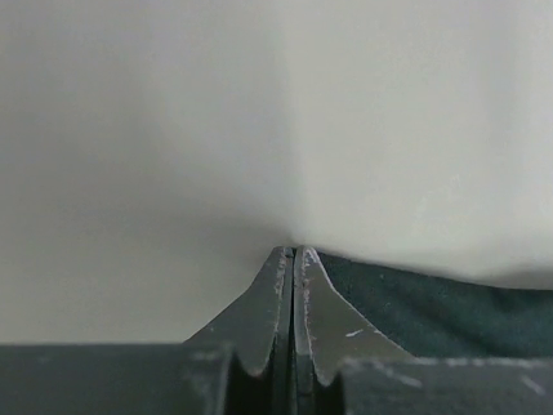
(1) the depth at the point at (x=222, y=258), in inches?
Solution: approximately 5.8in
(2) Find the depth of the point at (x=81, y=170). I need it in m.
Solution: approximately 0.137m
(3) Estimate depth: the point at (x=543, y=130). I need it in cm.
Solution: approximately 15.9cm
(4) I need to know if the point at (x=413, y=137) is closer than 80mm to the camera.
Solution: no
